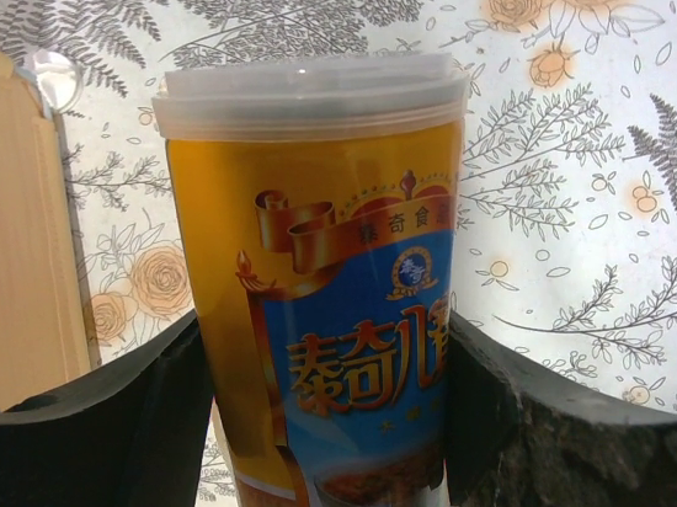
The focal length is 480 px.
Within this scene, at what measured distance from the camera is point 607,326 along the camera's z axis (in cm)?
23.9

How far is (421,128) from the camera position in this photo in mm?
81

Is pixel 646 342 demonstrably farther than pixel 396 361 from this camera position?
Yes

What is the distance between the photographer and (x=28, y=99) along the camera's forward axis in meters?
0.251

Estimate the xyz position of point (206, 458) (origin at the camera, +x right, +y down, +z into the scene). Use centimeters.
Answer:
(-7.1, 11.1, 25.7)

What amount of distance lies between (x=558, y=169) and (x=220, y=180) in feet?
0.702

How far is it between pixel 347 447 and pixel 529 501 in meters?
0.034

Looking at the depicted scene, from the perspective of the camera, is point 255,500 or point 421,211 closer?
point 421,211

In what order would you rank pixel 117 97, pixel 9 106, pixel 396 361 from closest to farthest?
pixel 396 361 < pixel 9 106 < pixel 117 97

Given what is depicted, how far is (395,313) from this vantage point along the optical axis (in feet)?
0.296

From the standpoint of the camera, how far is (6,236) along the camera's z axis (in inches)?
8.56

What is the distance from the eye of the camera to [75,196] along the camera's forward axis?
27.3 cm

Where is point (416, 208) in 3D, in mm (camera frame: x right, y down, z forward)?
(13, -8, 84)

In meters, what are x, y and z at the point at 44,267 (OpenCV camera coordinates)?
(-0.149, 0.007, 0.239)

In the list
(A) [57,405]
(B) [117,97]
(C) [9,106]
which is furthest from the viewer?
(B) [117,97]

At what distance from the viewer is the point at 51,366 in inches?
9.02

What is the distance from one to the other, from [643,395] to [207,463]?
0.736 feet

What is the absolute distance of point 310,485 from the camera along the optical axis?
0.100 metres

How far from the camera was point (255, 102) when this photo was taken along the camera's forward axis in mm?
74

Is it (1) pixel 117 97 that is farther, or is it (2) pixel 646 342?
(1) pixel 117 97

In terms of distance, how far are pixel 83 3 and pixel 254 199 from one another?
28.2cm

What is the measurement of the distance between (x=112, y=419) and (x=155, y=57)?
0.830 ft

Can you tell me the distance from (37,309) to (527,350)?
24.1 cm
